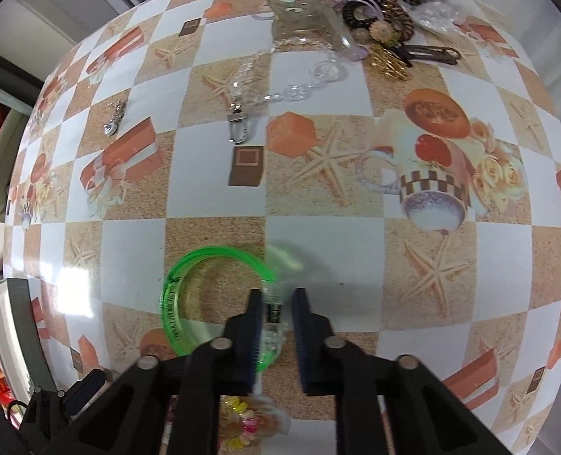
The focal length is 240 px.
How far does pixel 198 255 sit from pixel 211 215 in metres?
0.03

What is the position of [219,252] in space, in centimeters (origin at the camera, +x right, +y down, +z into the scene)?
(-3.2, 1.3, 12.6)

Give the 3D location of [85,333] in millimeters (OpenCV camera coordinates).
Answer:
(-174, 93, 148)

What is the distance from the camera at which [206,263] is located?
0.14m

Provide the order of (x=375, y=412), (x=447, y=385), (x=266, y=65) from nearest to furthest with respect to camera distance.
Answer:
(x=375, y=412) → (x=447, y=385) → (x=266, y=65)

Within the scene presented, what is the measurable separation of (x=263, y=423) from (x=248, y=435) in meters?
0.01

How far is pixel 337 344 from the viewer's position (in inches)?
2.96

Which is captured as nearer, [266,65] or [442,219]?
[442,219]

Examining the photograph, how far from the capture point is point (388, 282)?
12.2cm

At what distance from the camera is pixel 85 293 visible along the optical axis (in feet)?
0.50

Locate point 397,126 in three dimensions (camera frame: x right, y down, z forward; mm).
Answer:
(73, -64, 130)

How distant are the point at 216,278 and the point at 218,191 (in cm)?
5.1

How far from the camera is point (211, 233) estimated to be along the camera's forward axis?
0.14 metres

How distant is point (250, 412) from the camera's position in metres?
0.12

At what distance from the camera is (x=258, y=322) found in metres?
0.09

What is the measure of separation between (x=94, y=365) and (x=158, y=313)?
11.0 centimetres

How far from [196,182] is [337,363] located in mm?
127

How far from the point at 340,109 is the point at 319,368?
14.0 centimetres

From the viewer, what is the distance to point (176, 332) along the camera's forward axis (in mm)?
129

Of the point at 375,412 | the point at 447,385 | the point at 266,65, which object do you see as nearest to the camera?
the point at 375,412

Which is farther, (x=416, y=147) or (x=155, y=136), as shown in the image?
(x=155, y=136)

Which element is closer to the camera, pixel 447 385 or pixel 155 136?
pixel 447 385

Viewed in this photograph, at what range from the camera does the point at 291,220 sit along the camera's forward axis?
0.438ft
